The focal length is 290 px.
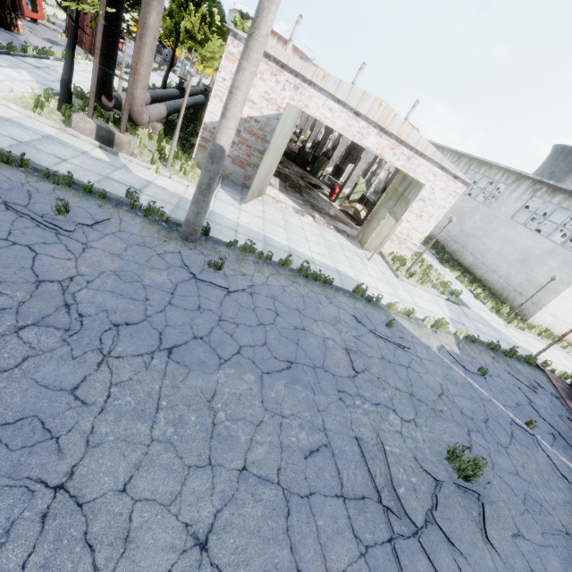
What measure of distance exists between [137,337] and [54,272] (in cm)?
189

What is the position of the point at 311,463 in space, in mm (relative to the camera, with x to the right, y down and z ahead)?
(390, 2719, 4383)

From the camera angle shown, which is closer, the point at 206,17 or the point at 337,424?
the point at 337,424

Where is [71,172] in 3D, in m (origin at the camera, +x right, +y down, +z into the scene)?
(-5.21, -2.76, 6.93)

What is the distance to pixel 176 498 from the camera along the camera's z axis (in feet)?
10.8

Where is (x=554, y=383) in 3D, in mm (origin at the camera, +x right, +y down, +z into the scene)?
(11364, 4141, 12102)

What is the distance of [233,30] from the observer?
10.3m

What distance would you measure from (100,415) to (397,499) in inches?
181

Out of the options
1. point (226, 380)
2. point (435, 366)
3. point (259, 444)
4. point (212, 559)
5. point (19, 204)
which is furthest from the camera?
point (435, 366)

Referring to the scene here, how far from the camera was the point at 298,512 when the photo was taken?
3.77m

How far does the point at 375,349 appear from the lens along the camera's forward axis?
7.79 m

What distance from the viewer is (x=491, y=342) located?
12.0m

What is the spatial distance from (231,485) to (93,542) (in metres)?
1.46

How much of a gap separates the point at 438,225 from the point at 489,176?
567 cm

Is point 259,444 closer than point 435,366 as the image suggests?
Yes

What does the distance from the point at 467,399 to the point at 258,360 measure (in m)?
6.44

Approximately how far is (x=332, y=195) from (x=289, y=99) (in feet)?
32.0

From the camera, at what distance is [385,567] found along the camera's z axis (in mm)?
3742

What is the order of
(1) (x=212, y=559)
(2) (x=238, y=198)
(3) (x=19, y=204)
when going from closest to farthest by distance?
1. (1) (x=212, y=559)
2. (3) (x=19, y=204)
3. (2) (x=238, y=198)

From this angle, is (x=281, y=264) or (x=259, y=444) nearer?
(x=259, y=444)

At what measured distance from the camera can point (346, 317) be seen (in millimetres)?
8414

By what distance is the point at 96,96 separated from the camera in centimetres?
960

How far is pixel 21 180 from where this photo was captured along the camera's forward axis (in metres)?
6.38
